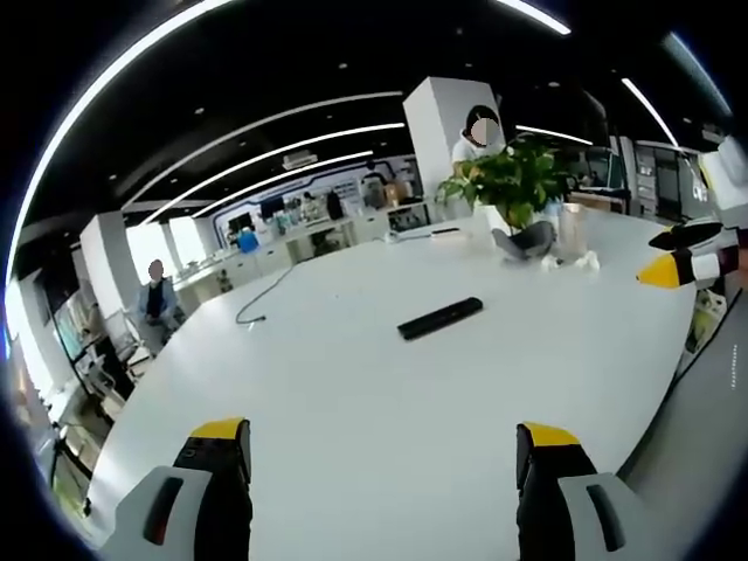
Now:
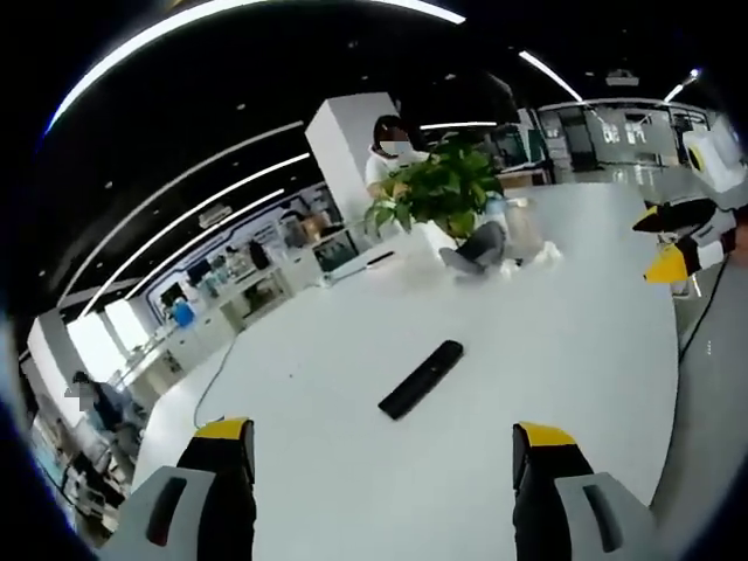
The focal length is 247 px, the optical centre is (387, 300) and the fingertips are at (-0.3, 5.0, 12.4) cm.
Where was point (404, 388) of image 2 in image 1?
[423, 320]
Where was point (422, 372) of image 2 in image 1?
[443, 313]
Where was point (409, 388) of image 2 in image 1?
[427, 321]
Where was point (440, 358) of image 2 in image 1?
[461, 307]
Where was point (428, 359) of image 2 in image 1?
[451, 305]
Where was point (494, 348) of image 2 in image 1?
[510, 314]
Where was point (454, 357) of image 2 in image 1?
[473, 309]
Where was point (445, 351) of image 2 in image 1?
[467, 304]
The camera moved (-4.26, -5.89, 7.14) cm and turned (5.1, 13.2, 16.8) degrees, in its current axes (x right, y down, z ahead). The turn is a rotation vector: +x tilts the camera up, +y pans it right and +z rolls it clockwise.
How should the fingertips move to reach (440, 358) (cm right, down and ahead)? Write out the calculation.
Same point in image 1: (461, 307)
Lens distortion: small
With the camera's turn undone = (461, 307) rotated by (-5.1, -13.2, -16.8) degrees = (405, 315)
Disparity in y = 315 - 358 = -43 px
Pixels from centre = 315 - 300 = 15 px
Depth = (focal length * move down - pixels from centre * move ahead) / disparity = (247 * (-5.89) - 15 * 7.14) / (-43) = (-1454.83 - 107.1) / (-43) = -1561.93 / (-43) = 36.3 cm
Right of the camera ≈ 8.0 cm
Down from the camera ≈ 8.8 cm
Offset = (right, down, depth) - fingertips = (8.0, 8.8, 36.3) - (-0.3, 5.0, 12.4) = (8.3, 3.8, 23.9) cm
If I closed now, would that point be between the fingertips? no
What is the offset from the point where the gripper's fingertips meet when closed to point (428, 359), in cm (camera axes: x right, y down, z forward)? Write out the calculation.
Same point in image 1: (451, 305)
Lens distortion: small
With the camera's turn undone = (451, 305) rotated by (-5.1, -13.2, -16.8) degrees = (395, 316)
Disparity in y = 316 - 359 = -43 px
Pixels from centre = 316 - 300 = 16 px
Depth = (focal length * move down - pixels from centre * move ahead) / disparity = (247 * (-5.89) - 16 * 7.14) / (-43) = (-1454.83 - 114.24) / (-43) = -1569.07 / (-43) = 36.5 cm
Right of the camera ≈ 6.2 cm
Down from the camera ≈ 8.9 cm
Offset = (right, down, depth) - fingertips = (6.2, 8.9, 36.5) - (-0.3, 5.0, 12.4) = (6.5, 3.9, 24.1) cm
If I closed now, would that point be between the fingertips? no
